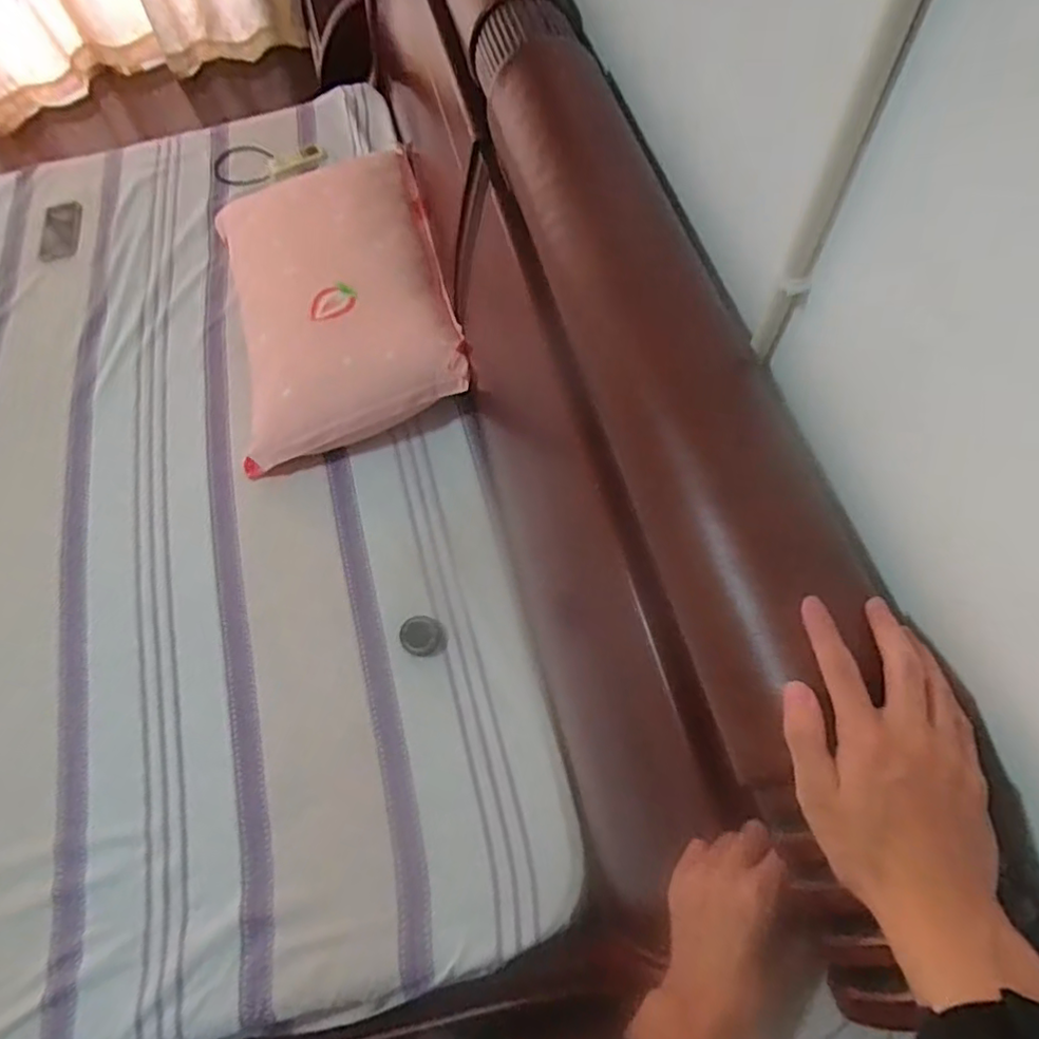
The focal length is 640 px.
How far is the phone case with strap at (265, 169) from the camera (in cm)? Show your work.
Opposite edges: (212, 164), (323, 164)
Real size ≈ 23.9 cm
Size in the image = 323 − 212 = 111 px
Depth = focal length × real size ÷ size in the image = 640 × 23.9 ÷ 111 = 137.8 cm
